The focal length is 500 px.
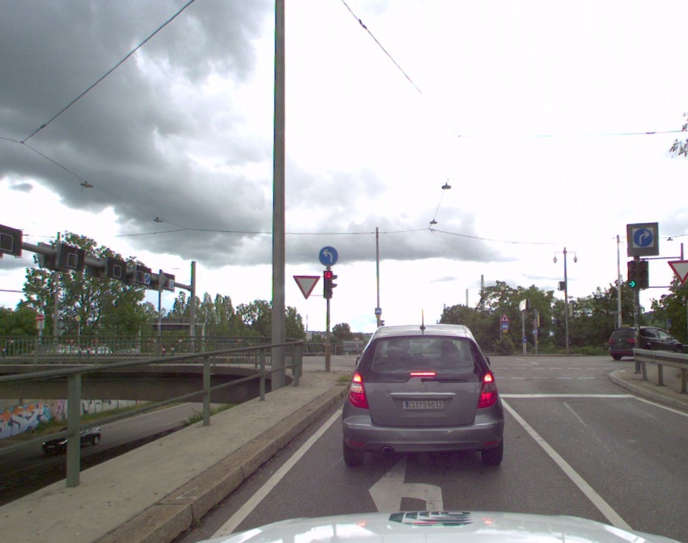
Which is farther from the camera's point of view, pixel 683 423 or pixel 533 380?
pixel 533 380

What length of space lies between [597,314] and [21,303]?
3169 inches

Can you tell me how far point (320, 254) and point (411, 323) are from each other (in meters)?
9.93

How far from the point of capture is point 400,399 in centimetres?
513

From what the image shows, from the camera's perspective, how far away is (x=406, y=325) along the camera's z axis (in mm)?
5649

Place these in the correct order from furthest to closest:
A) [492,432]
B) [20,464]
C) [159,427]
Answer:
[159,427] → [20,464] → [492,432]

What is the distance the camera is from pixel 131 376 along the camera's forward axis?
753 inches

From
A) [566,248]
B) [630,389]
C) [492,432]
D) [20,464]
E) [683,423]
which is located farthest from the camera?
[20,464]

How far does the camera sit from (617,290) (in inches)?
1786

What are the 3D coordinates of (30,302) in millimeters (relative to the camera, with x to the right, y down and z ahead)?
(-43257, 4767, 78738)

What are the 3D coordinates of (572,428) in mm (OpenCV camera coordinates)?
(3439, 2305, 6846)

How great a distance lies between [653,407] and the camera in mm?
8365

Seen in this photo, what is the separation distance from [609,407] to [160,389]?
15833mm

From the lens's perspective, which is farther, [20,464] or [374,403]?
[20,464]

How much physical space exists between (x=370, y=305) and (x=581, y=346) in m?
22.3

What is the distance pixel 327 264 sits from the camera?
15.9 m

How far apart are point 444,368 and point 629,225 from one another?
12.2 meters

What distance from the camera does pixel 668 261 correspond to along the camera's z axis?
45.8 ft

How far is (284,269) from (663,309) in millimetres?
48381

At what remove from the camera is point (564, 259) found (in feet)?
91.3

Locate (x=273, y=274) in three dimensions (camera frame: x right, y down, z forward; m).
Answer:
(-1.54, 0.12, 12.20)

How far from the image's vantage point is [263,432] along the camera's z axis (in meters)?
6.40

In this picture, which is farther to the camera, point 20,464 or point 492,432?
point 20,464
